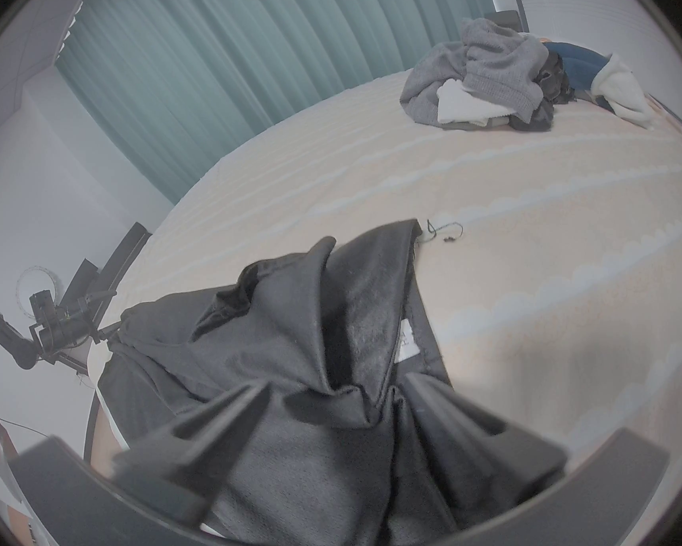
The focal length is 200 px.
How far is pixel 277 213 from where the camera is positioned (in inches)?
10.20

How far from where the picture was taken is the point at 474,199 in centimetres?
14.4

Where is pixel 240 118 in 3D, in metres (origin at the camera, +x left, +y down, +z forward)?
(0.742, -1.167, 1.222)

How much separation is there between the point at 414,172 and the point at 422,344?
17.0 centimetres

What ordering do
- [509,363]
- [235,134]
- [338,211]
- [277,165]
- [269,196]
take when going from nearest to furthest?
[509,363], [338,211], [269,196], [277,165], [235,134]

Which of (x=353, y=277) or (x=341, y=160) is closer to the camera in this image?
(x=353, y=277)

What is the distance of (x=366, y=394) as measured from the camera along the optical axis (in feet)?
0.301

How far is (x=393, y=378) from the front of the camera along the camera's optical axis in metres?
0.097

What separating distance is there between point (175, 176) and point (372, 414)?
2547 mm

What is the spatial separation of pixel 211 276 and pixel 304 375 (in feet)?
0.692

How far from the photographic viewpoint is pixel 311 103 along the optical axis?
1.144 metres

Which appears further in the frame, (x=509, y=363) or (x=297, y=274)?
(x=297, y=274)

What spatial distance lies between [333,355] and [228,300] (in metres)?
0.120

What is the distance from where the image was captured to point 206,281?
242 millimetres

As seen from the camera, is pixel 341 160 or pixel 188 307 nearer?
pixel 188 307

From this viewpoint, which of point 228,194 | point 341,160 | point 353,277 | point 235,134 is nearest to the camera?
point 353,277

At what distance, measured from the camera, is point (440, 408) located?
0.065m

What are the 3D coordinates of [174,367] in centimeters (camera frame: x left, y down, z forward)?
(16.6, 9.5, 15.8)

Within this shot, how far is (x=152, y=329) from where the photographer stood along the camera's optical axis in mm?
219

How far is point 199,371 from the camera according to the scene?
0.468ft

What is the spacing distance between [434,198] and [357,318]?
0.121 meters

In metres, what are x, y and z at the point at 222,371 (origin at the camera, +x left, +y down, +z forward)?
(0.085, 0.072, 0.127)

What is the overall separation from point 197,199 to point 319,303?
798 mm
